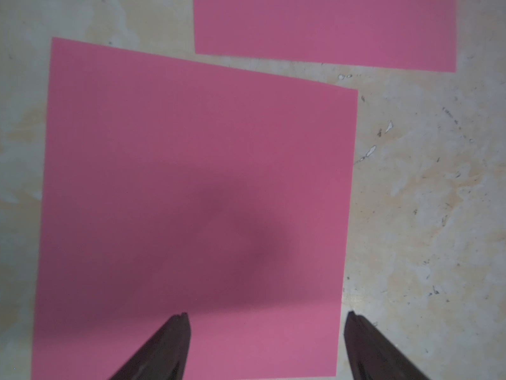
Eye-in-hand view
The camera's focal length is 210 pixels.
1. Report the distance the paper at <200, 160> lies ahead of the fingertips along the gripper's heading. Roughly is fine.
0.06 meters
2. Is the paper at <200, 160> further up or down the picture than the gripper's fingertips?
up
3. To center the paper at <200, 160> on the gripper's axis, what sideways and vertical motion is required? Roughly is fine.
left 0.04 meters, up 0.05 meters
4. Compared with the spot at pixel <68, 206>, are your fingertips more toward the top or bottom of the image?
bottom
